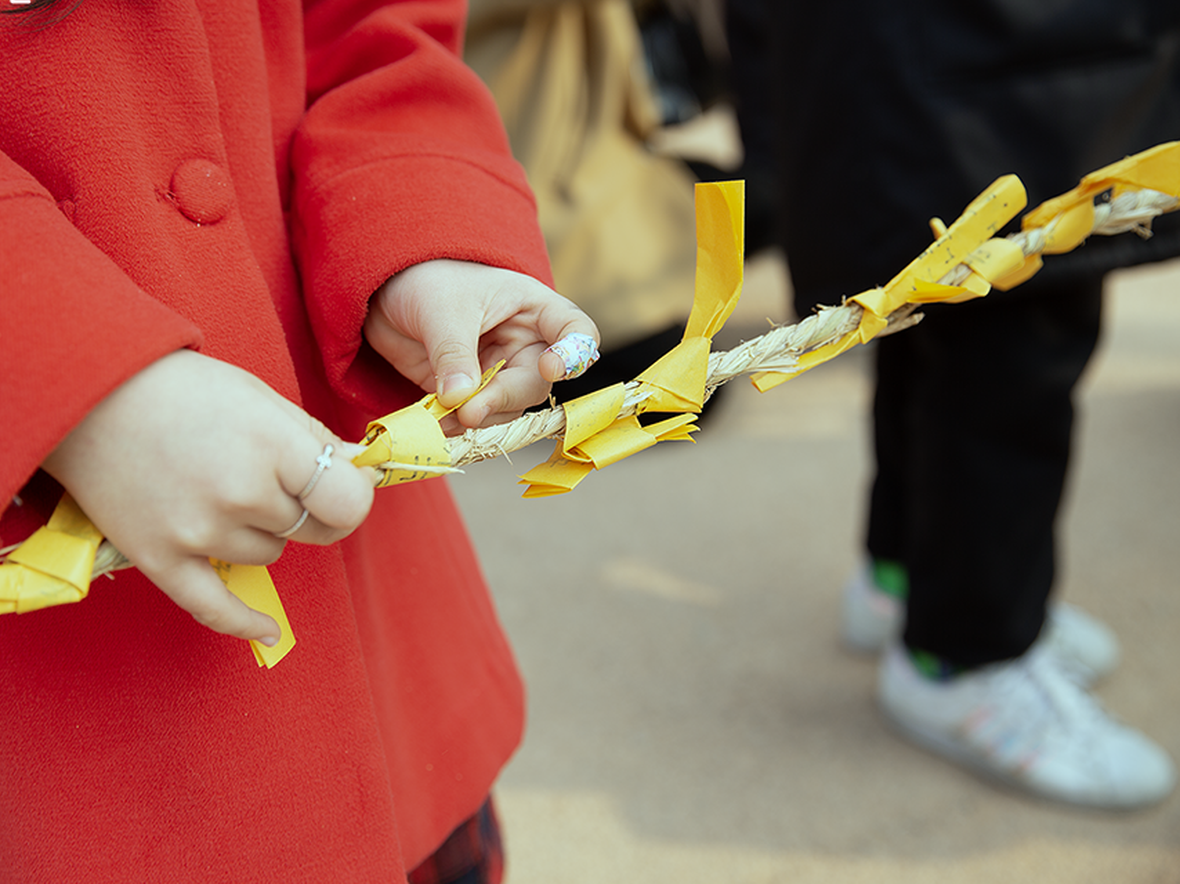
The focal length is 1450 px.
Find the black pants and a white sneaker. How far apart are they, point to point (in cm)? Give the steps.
Black pants: pixel (980, 463), depth ≈ 113.1 cm
White sneaker: pixel (1027, 731), depth ≈ 118.5 cm
Gap across the image ≈ 22.9 cm
Depth gap = 118.5 - 113.1 = 5.4 cm
Straight-line distance = sqrt(gap across the image^2 + depth gap^2) = sqrt(22.9^2 + 5.4^2) = 23.5 cm
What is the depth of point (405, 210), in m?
0.64
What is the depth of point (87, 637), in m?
0.60
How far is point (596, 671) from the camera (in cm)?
139.4
